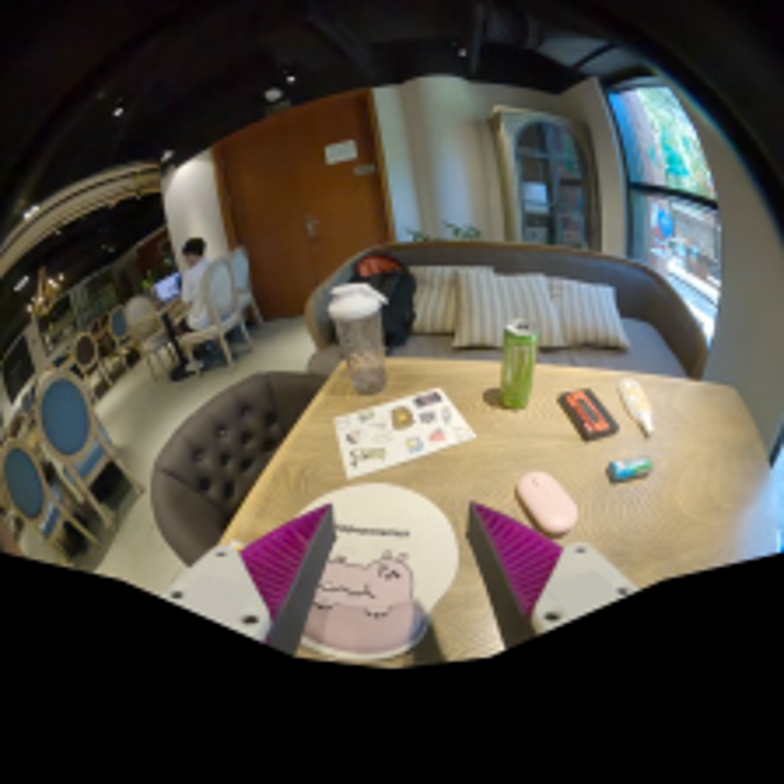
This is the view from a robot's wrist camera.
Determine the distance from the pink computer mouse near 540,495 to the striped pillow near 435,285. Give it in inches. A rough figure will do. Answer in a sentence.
The striped pillow near 435,285 lies at a distance from the pink computer mouse near 540,495 of about 49 inches.
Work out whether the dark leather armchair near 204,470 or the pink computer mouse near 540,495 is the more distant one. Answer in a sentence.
Ranking the dark leather armchair near 204,470 and the pink computer mouse near 540,495 by depth, the farther comes out as the dark leather armchair.
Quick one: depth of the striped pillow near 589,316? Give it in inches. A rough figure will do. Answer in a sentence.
The striped pillow near 589,316 sits 42 inches from the camera.
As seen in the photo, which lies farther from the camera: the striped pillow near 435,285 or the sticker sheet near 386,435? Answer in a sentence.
Checking the striped pillow near 435,285 against the sticker sheet near 386,435, the farther from the camera turns out to be the striped pillow.
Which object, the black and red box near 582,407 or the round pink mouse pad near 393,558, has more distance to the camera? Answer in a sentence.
Between the black and red box near 582,407 and the round pink mouse pad near 393,558, the object deeper in the scene is the black and red box.
